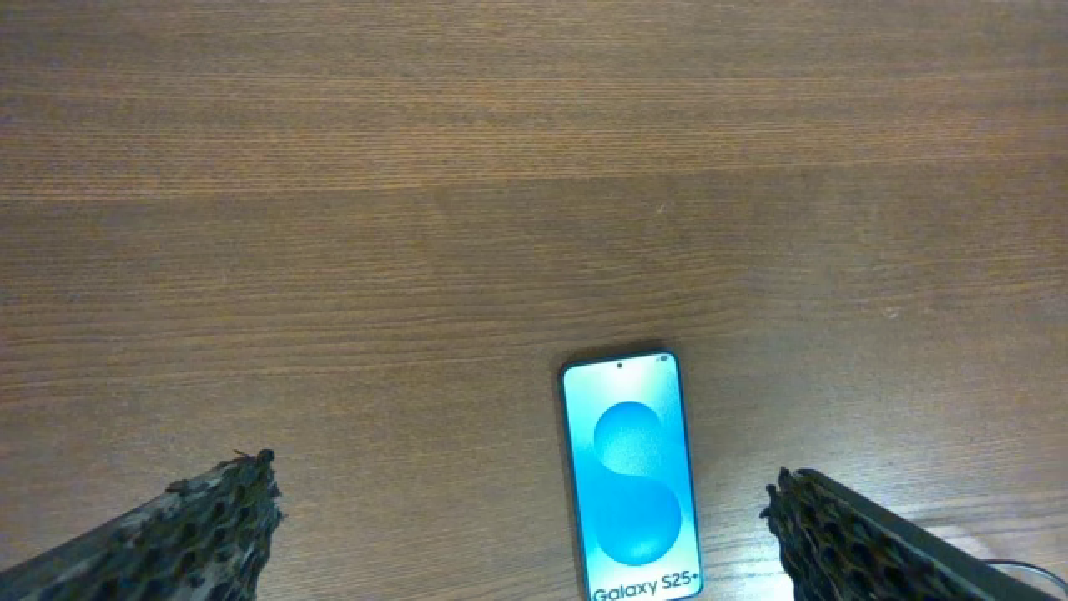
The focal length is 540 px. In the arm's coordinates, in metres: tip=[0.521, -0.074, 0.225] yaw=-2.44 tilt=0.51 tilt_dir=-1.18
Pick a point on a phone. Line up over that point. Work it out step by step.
Phone: at (621, 391)
Going straight down, the gripper lands at: (466, 368)
Error right in the image ≈ 0.093 m
Error up in the image ≈ -0.013 m
Image right, in the arm's axes = (cos(yaw), sin(yaw)) = (cos(-2.44), sin(-2.44)) = (-0.764, -0.645)
Image up, in the arm's axes = (-sin(yaw), cos(yaw)) = (0.645, -0.764)
Move = error right · image right + error up · image up = 0.093 · (-0.764, -0.645) + (-0.013) · (0.645, -0.764) = (-0.079, -0.050) m
Goal = tip + move = (0.521, -0.074) + (-0.079, -0.050) = (0.442, -0.124) m
Distance to move = √((-0.079)² + (-0.050)²) = 0.093 m
Already lined up (within 0.02 m)? 0.093 ≥ 0.02, so no
